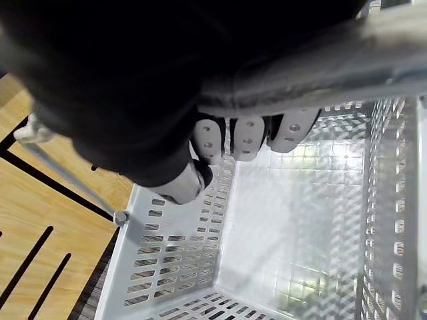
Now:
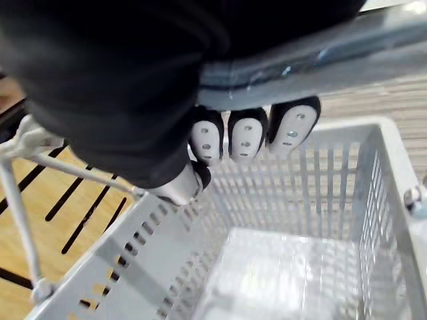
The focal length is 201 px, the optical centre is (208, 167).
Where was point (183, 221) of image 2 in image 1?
hidden
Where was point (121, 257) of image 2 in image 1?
hidden
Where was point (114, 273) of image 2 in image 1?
hidden
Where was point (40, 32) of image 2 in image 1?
on the gripper
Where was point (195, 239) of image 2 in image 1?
hidden
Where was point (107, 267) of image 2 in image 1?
hidden
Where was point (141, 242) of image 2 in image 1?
hidden
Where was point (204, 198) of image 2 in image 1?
hidden
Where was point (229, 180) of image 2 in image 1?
hidden
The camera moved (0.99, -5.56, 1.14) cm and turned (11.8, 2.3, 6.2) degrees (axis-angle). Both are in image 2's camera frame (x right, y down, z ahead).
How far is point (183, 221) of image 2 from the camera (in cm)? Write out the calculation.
Same point in image 1: hidden, so can't triangulate
Depth by eye ≈ 29.1 cm
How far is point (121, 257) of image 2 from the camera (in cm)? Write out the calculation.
Same point in image 1: hidden, so can't triangulate
Depth by eye ≈ 21.9 cm
